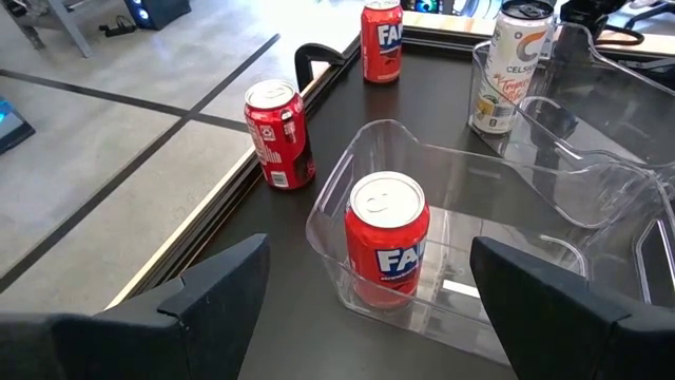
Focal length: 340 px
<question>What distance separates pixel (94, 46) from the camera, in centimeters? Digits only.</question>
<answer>264.2</answer>
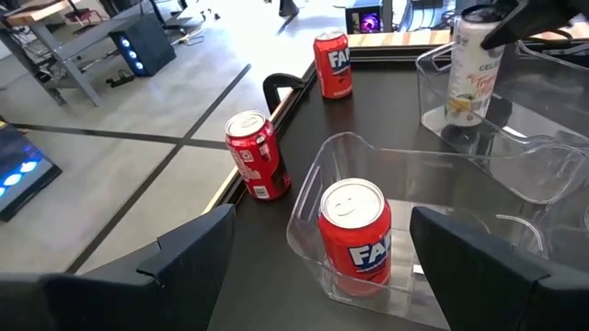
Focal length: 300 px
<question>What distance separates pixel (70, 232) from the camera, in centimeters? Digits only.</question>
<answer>165.1</answer>
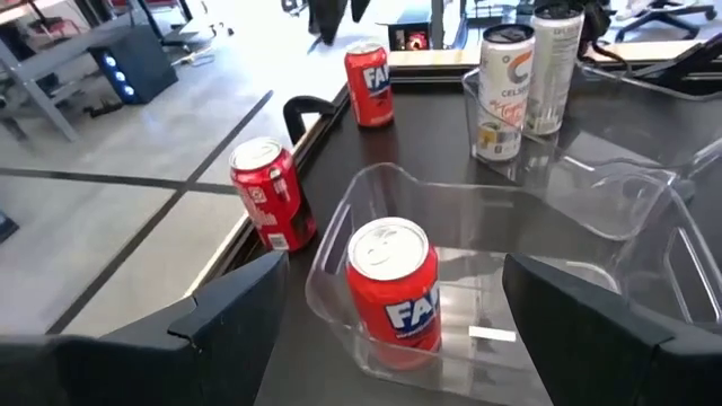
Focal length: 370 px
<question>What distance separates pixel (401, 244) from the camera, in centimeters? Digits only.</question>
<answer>24.4</answer>
